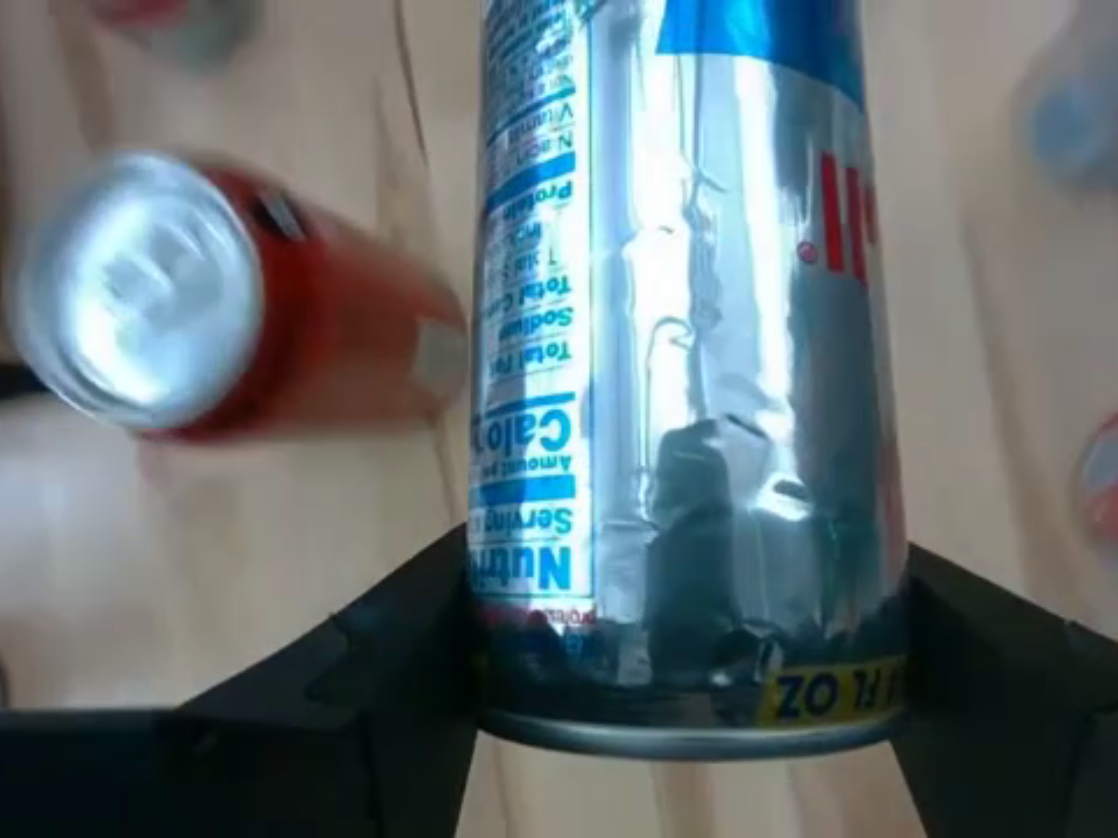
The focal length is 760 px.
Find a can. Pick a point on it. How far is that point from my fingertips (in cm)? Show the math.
Where the fingertips would meet: at (675, 557), depth: about 11.0 cm
Can: at (681, 350), depth: about 7.6 cm
Forward = object depth - fingertip depth = 7.6 - 11.0 = -3.4 cm
Right of the fingertips: about -0.2 cm
Down from the fingertips: about -2.7 cm
Straight-line distance = sqrt(forward^2 + right^2 + down^2) = sqrt((-3.4)^2 + (-0.2)^2 + (-2.7)^2) = 4.3 cm
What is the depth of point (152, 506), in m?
0.28
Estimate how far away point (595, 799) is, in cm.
26.4
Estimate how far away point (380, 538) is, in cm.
27.3
